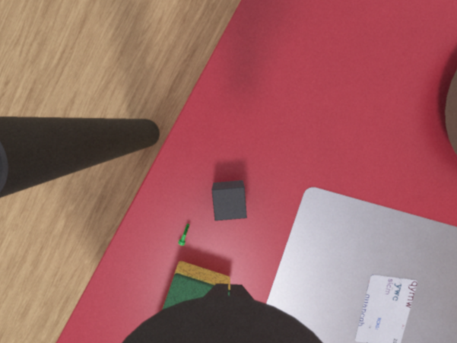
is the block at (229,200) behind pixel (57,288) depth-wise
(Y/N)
N
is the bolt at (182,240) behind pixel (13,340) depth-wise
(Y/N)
N
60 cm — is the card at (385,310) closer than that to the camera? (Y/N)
Y
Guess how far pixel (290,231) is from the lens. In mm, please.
about 310 mm
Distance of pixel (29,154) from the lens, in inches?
about 12.1 in
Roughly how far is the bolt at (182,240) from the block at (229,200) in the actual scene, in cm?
about 7.6 cm
